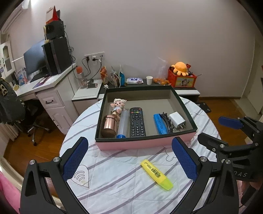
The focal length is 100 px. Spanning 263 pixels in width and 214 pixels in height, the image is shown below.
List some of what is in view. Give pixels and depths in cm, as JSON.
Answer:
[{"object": "yellow highlighter", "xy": [157, 175], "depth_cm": 19.6}, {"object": "pink box", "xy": [144, 143], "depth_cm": 24.9}, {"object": "table", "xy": [118, 184], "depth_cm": 19.2}]

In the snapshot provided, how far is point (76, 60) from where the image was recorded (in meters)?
1.039

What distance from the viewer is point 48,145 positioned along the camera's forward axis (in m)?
0.985

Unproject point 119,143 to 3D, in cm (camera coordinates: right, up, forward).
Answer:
(-2.5, -8.9, 24.4)

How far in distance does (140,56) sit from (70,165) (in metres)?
1.203

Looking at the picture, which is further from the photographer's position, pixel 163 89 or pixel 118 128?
pixel 163 89

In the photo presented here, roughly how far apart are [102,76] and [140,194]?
1145 mm

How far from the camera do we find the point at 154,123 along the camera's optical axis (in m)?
0.328

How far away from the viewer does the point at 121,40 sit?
3.077 ft

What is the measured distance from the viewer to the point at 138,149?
0.875ft

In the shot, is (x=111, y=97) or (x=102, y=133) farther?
(x=111, y=97)

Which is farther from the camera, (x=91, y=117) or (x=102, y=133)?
(x=91, y=117)

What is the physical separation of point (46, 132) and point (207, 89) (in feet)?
8.949

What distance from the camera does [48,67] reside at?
2.364 feet

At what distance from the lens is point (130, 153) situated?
258mm

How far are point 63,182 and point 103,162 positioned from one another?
221mm

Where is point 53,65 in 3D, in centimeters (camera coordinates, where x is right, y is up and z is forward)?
(-75.3, 42.0, 72.7)

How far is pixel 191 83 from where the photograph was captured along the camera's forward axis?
3.438 feet
